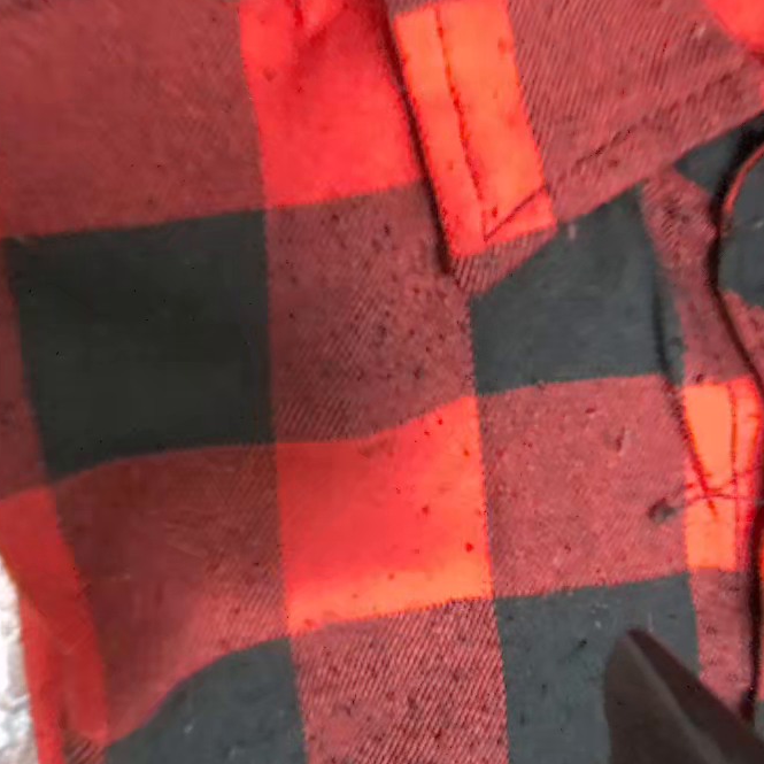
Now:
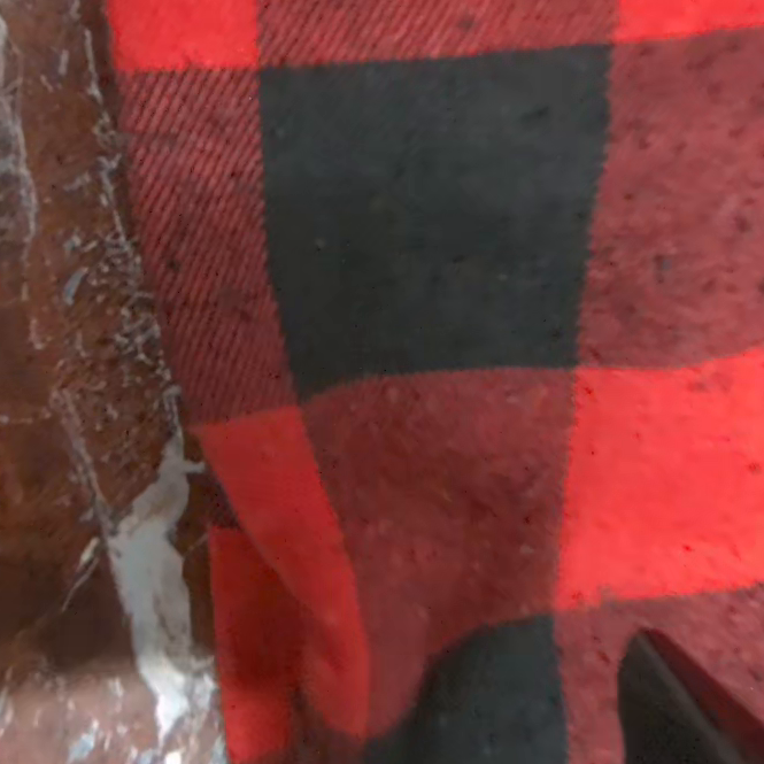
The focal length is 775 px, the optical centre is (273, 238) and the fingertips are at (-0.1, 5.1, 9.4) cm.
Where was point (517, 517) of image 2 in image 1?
[248, 561]
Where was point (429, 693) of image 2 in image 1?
[174, 707]
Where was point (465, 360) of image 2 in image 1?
[187, 442]
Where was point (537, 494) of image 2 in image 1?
[259, 542]
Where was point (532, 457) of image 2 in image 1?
[251, 513]
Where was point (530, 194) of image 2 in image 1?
[217, 318]
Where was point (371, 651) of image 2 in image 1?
[108, 676]
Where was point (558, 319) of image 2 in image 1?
[254, 408]
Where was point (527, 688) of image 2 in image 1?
[268, 699]
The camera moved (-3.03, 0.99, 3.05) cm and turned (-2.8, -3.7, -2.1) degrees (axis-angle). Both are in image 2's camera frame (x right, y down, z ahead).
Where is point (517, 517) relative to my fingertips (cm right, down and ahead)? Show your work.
Same point in image 1: (248, 561)
Lens distortion: small
With the camera's turn undone = (248, 561) rotated by (2.8, 3.7, 2.1) degrees = (287, 517)
Disparity in x = 287 − 517 = -230 px
Pixels from centre = 287 − 273 = 14 px
Depth = (focal length × move right − pixels from centre × move ahead) ÷ disparity = (775 × (-3.03) − 14 × 3.05) ÷ (-230) = (-2348.25 − 42.7) ÷ (-230) = -2390.95 ÷ (-230) = 10.4 cm
Right of the camera ≈ 3.3 cm
Down from the camera ≈ 3.5 cm
Offset = (right, down, depth) − fingertips = (3.3, 3.5, 10.4) − (-0.1, 5.1, 9.4) = (3.4, -1.6, 1.0) cm
Is that point where the fingertips would close? no
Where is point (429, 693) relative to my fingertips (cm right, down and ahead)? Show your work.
Same point in image 1: (174, 707)
Lens distortion: small
With the camera's turn undone = (174, 707) rotated by (2.8, 3.7, 2.1) degrees = (211, 651)
Disparity in x = 211 − 429 = -218 px
Pixels from centre = 211 − 273 = -62 px
Depth = (focal length × move right − pixels from centre × move ahead) ÷ disparity = (775 × (-3.03) − (-62) × 3.05) ÷ (-218) = (-2348.25 − (-189.1)) ÷ (-218) = -2159.15 ÷ (-218) = 9.9 cm
Right of the camera ≈ 2.0 cm
Down from the camera ≈ 5.4 cm
Offset = (right, down, depth) − fingertips = (2.0, 5.4, 9.9) − (-0.1, 5.1, 9.4) = (2.1, 0.3, 0.5) cm
Is that point where the fingertips would close? maybe
